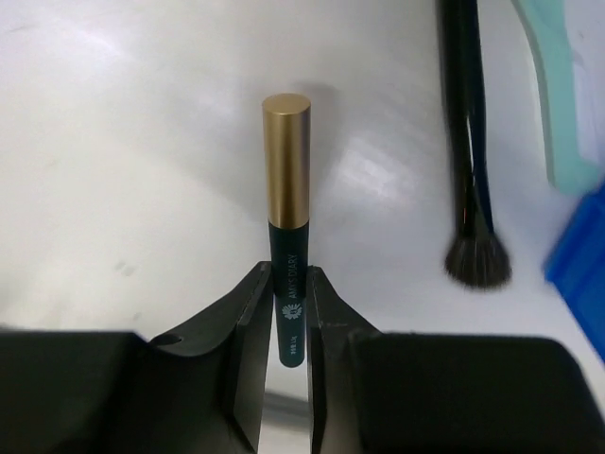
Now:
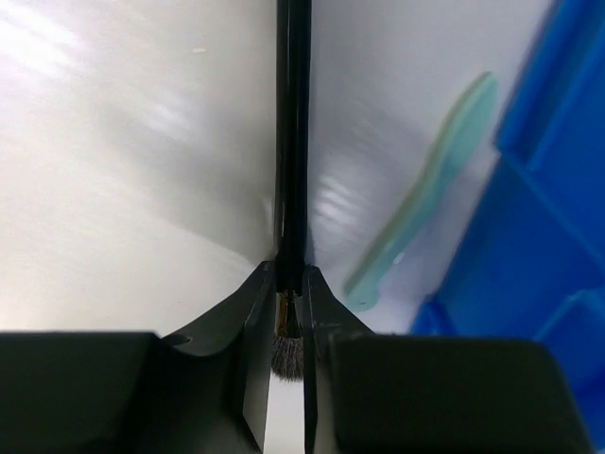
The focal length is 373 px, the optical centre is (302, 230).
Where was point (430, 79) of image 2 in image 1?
out of view
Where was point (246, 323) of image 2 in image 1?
on the gripper
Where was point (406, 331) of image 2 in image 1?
[558, 238]
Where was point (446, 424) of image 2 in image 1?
on the gripper
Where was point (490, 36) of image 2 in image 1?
out of view
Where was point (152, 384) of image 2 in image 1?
on the gripper
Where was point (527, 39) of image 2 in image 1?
out of view
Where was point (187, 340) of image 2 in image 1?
on the gripper
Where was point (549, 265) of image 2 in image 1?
out of view
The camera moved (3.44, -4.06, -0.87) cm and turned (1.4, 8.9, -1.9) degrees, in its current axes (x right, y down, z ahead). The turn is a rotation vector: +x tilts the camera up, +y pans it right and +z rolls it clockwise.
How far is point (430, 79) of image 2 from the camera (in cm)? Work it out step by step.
Match in image 1: out of view, so can't triangulate
Depth ≈ 10.7 cm
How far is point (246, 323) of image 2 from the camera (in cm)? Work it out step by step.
Match in image 1: it moves with the camera, so can't triangulate
Depth ≈ 8.6 cm
